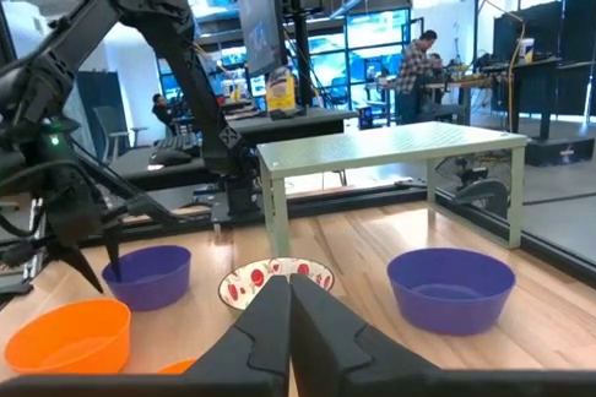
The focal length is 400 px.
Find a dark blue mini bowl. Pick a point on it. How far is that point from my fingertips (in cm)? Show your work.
Where the fingertips would meet: at (290, 291), depth ≈ 10.9 cm
Dark blue mini bowl: at (152, 286), depth ≈ 48.4 cm
Forward = object depth − fingertip depth = 48.4 − 10.9 = 37.5 cm
Right of the fingertips ≈ -13.1 cm
Down from the fingertips ≈ 5.8 cm
Total distance = √(forward² + right² + down²) = √(37.5² + (-13.1)² + 5.8²) = 40.1 cm
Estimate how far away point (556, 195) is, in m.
3.109
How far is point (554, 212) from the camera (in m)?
2.869
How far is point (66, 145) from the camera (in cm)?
46.7
